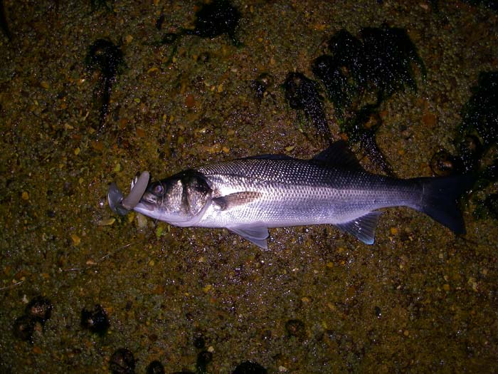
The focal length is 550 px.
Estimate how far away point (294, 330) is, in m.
0.743
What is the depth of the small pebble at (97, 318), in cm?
75.4
